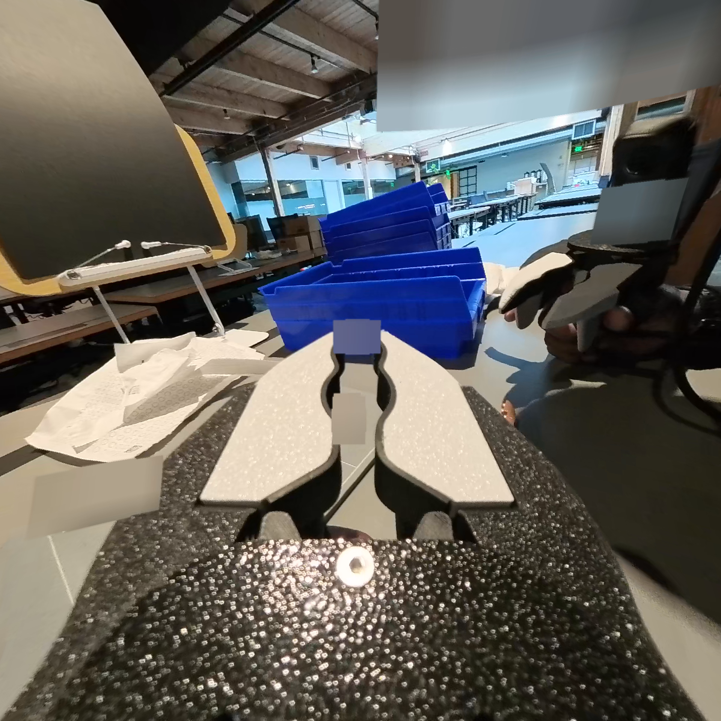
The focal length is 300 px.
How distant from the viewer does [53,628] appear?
0.520 feet

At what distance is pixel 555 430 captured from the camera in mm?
237

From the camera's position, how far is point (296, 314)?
0.431 m

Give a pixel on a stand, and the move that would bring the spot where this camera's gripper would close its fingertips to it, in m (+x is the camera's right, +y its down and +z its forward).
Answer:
(78, 156), offset (-0.404, -0.282, 0.291)

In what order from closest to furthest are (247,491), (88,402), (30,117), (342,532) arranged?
(247,491) → (342,532) → (88,402) → (30,117)

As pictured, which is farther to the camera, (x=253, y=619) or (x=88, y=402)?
(x=88, y=402)

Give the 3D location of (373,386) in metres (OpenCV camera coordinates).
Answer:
(0.015, 0.029, 0.340)

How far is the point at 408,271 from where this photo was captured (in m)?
0.533

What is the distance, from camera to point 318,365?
0.103 metres

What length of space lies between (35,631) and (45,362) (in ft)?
5.965

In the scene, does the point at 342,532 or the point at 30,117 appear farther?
the point at 30,117

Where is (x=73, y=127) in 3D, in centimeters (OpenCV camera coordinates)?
(-41.3, -33.5, 43.5)

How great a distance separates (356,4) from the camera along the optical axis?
3.934 metres

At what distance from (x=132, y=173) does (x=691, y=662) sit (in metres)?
0.732

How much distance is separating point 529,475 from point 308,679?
5.5 centimetres

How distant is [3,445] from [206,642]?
48.9 centimetres

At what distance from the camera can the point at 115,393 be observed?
0.345 meters

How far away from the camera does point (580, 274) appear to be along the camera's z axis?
273mm
